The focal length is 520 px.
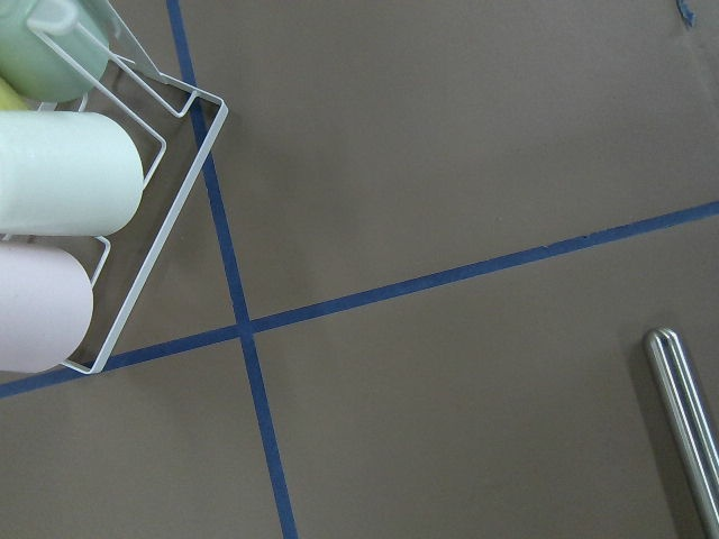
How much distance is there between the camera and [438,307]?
38.9 cm

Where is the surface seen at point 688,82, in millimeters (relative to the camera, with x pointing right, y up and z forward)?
(261, 151, 414)

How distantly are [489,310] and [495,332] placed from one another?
0.68 inches

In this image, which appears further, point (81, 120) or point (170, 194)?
point (170, 194)

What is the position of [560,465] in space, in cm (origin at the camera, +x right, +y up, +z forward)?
(14.3, -13.8, 37.2)

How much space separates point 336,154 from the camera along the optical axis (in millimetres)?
407

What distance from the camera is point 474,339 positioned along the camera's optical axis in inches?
15.18

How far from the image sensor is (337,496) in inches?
14.58

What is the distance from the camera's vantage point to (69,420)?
379mm

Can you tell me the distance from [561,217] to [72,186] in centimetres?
32.8

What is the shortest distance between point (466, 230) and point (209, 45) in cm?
25.4

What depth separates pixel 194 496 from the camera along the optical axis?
37.1 centimetres

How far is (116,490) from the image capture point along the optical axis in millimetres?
372

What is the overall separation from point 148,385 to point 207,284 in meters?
0.09

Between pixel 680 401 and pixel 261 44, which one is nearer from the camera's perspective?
pixel 680 401

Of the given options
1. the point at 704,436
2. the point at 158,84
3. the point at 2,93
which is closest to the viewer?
the point at 2,93

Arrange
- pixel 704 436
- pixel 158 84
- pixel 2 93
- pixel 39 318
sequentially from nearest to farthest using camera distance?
pixel 39 318 < pixel 2 93 < pixel 704 436 < pixel 158 84

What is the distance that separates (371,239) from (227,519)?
0.23 m

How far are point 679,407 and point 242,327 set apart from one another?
0.32m

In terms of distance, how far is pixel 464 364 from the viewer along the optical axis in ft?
1.26

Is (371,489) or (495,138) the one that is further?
(495,138)

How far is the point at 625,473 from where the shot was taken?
371mm

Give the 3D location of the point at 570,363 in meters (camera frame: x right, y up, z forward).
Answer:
(0.154, -0.066, 0.383)
